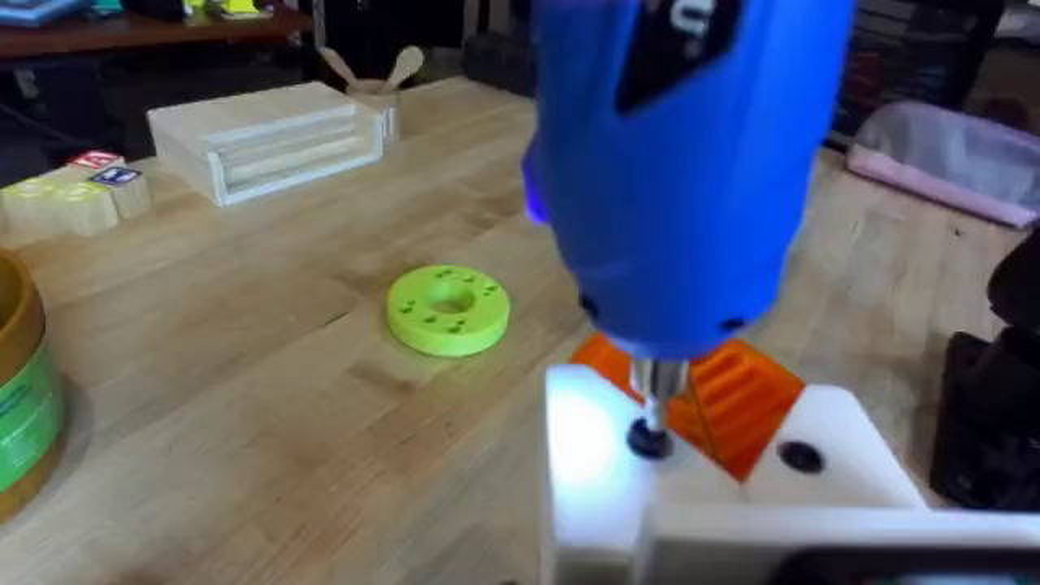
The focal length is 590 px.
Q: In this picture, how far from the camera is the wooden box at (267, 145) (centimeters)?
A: around 57.1 cm
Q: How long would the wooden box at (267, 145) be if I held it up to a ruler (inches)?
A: around 8.7 in
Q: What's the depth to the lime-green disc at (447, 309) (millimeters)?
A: around 450 mm
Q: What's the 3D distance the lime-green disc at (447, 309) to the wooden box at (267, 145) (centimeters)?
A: around 27.2 cm
